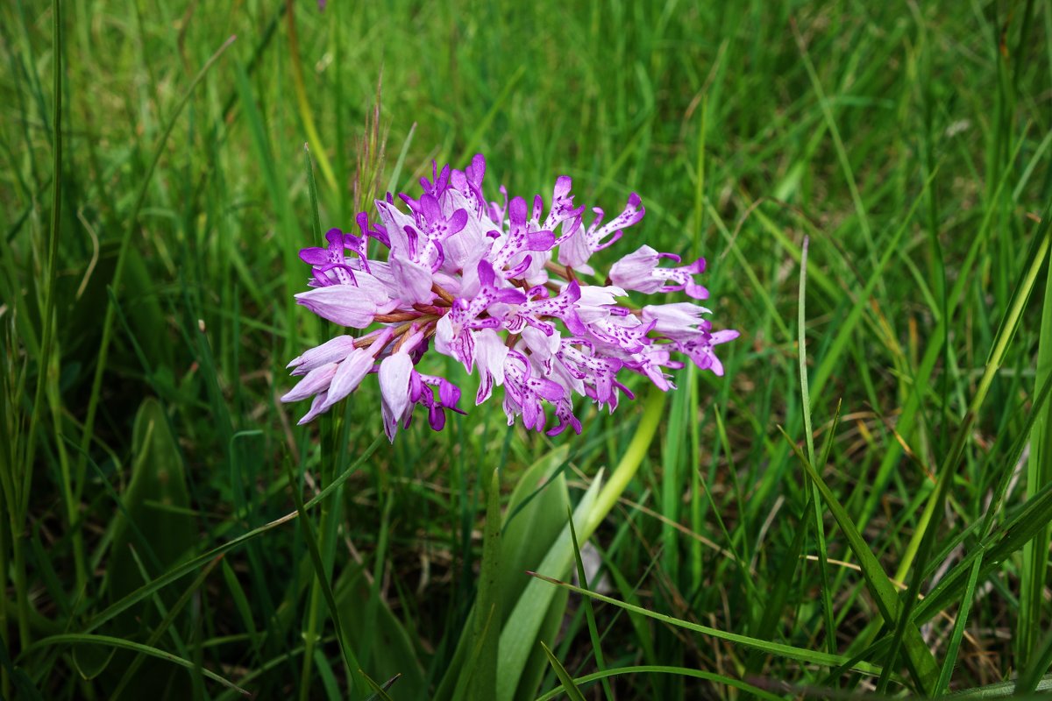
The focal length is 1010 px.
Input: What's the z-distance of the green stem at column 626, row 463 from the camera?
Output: 0.164 metres
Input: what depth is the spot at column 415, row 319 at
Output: 0.140 metres
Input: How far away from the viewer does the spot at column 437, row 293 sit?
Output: 0.141 metres
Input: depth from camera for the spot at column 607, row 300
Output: 0.144 metres
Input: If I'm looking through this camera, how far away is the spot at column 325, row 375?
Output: 0.133 metres
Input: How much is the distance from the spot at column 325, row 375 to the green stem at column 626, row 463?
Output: 0.055 metres
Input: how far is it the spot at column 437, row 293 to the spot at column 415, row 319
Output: 0.005 metres
